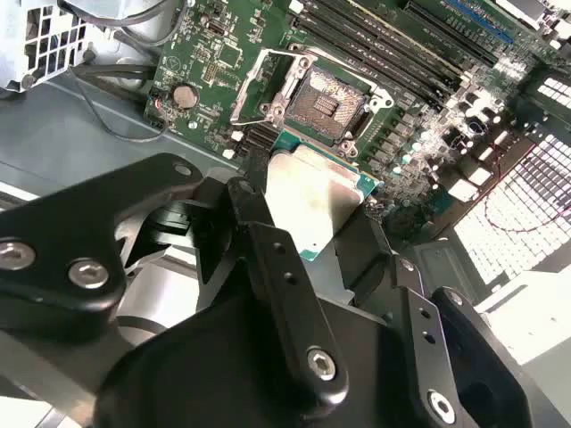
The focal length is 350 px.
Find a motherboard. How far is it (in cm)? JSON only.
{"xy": [399, 88], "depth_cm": 30.2}
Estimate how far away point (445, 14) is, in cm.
26.7
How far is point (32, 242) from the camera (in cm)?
6.4
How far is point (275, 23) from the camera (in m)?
0.277
